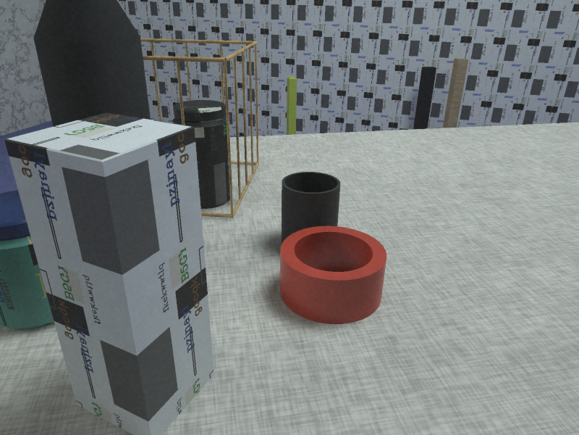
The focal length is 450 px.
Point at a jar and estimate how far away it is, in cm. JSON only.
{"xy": [208, 148], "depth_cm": 58.6}
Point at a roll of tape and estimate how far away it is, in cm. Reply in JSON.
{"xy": [332, 288], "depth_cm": 39.4}
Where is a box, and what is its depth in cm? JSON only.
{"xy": [121, 262], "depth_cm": 23.6}
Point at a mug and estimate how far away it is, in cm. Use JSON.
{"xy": [307, 204], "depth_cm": 49.0}
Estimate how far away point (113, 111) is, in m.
0.395
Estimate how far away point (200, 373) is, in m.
0.335
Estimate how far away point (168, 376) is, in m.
0.299
